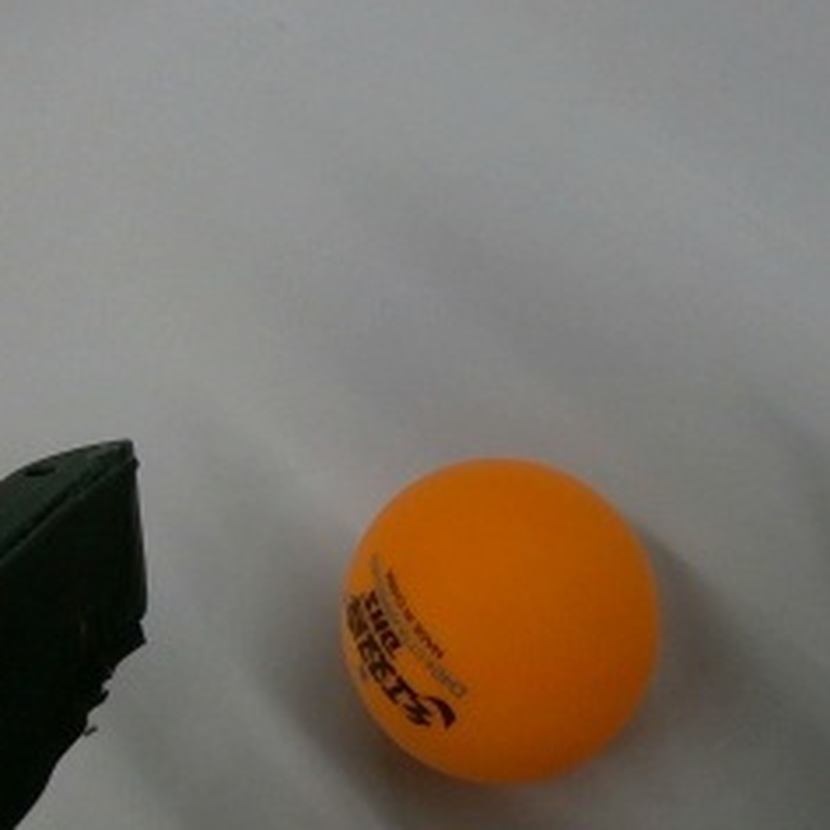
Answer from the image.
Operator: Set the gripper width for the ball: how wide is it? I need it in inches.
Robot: 1.5
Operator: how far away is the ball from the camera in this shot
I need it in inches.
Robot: 3.2
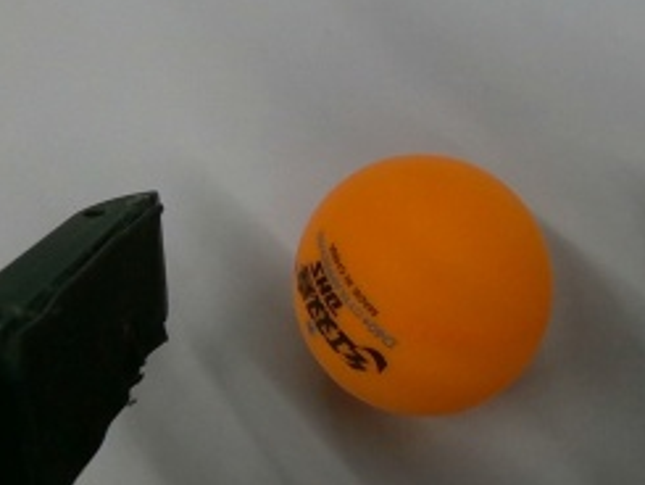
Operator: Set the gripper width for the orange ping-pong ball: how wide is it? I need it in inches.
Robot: 1.5
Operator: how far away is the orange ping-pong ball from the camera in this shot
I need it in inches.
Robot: 2.9
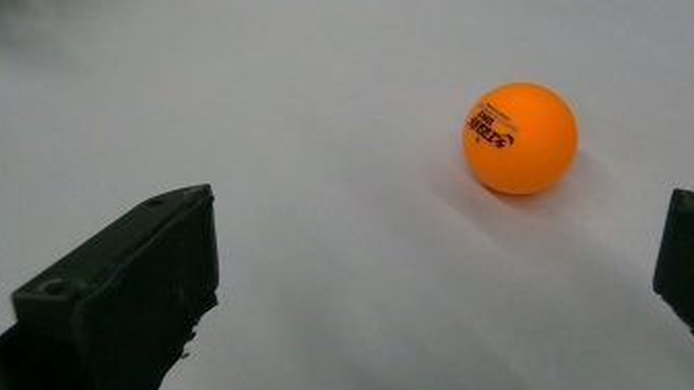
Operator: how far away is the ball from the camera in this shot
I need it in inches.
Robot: 5.7
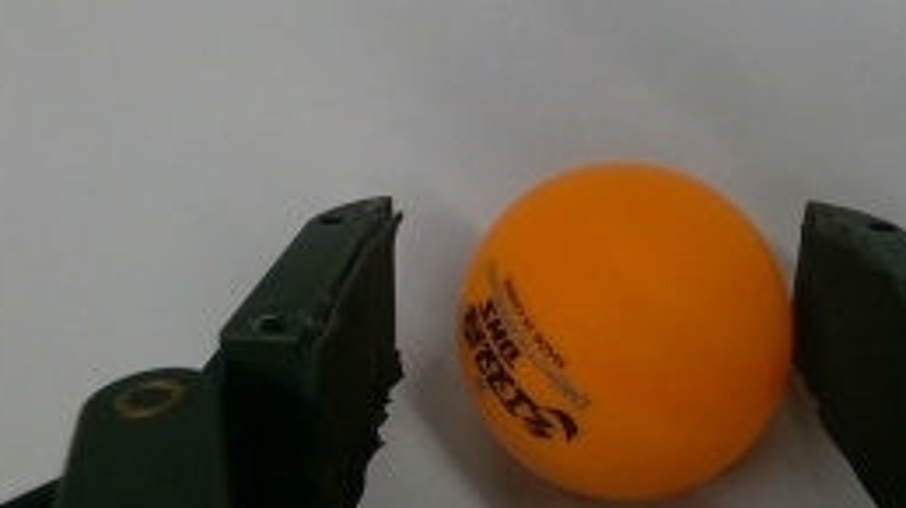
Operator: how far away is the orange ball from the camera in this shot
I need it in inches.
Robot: 3.0
